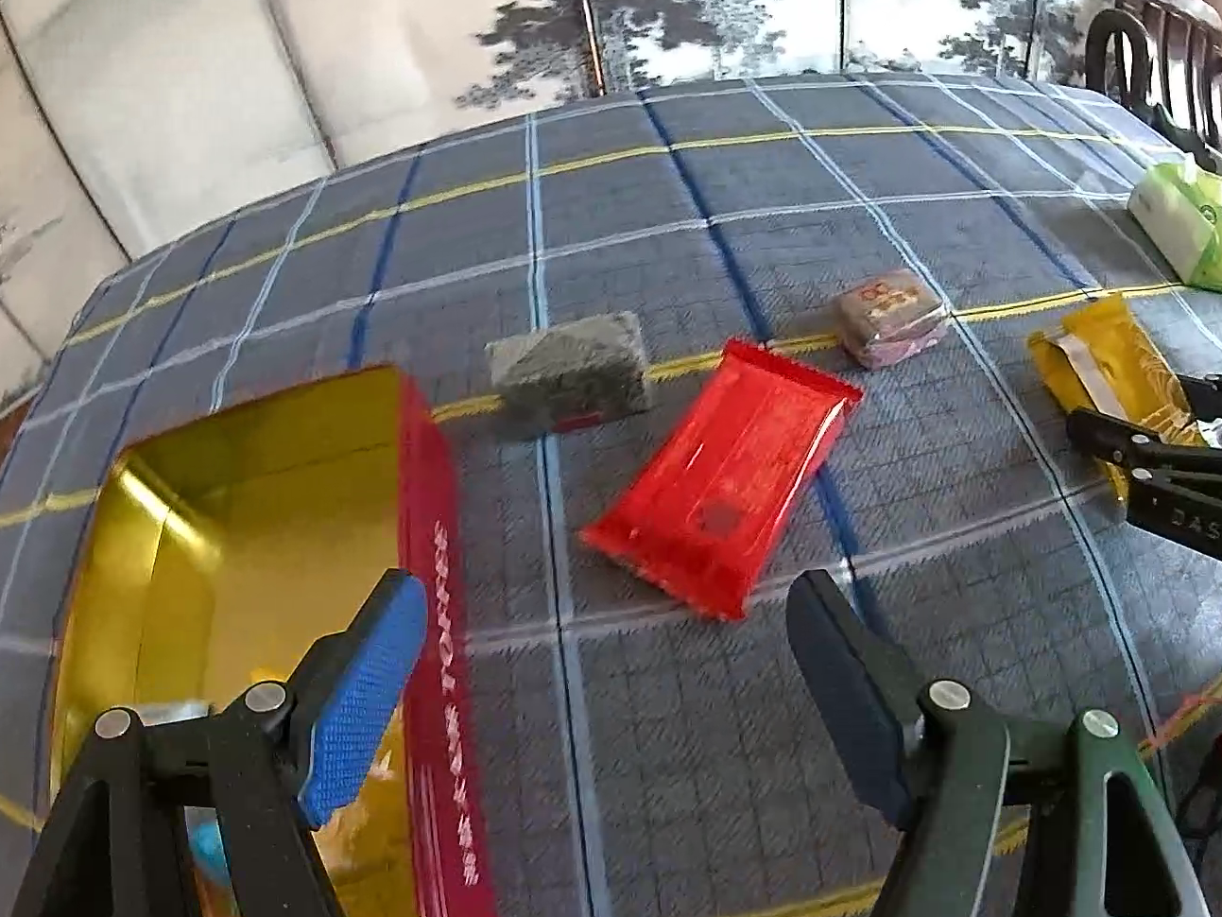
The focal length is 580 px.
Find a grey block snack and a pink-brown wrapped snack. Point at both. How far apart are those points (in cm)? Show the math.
Grey block snack: pixel (572, 373), depth ≈ 21.8 cm
Pink-brown wrapped snack: pixel (893, 317), depth ≈ 22.6 cm
Difference across the image ≈ 13.9 cm
Depth difference = 22.6 - 21.8 = 0.8 cm
Distance = sqrt(difference across the image^2 + depth difference^2) = sqrt(13.9^2 + 0.8^2) = 13.9 cm
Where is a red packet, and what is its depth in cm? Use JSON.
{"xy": [723, 482], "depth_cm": 20.0}
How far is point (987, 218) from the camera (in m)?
0.299
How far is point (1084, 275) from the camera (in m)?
0.257
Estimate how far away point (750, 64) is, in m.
0.886
